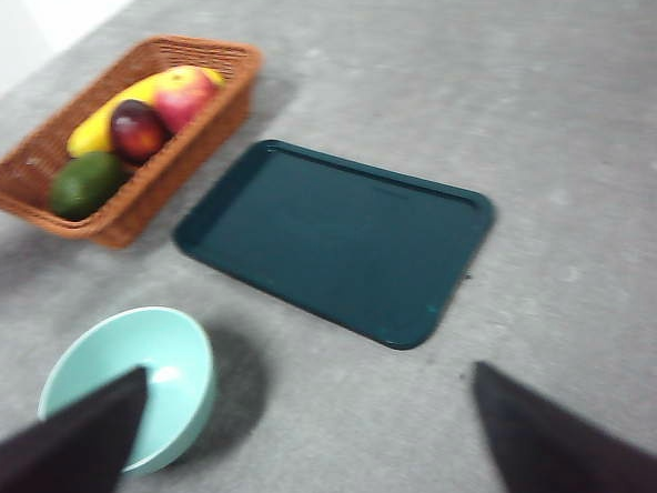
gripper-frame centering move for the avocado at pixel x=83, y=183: 21.8 cm left, 3.6 cm down
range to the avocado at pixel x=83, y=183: 48.3 cm
